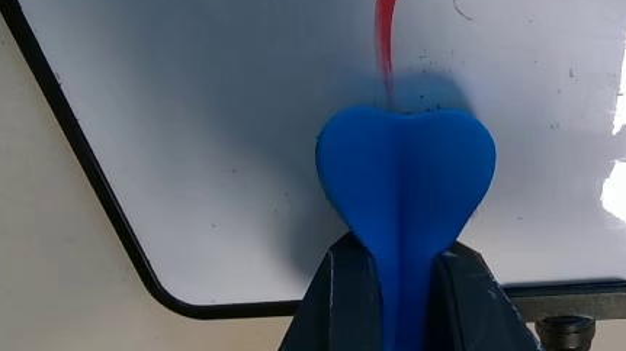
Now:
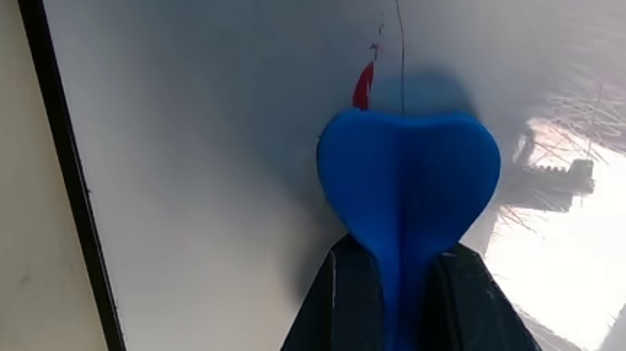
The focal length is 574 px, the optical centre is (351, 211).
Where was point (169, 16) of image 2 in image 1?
out of view
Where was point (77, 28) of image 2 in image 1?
out of view
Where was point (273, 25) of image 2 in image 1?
out of view
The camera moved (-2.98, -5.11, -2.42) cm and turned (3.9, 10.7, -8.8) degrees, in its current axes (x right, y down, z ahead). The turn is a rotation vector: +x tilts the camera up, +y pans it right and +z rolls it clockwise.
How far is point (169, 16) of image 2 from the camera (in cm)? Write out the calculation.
Same point in image 1: out of view, so can't triangulate
Estimated depth ≈ 12.0 cm
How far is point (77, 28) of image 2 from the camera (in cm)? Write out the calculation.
Same point in image 1: out of view, so can't triangulate
Estimated depth ≈ 12.1 cm
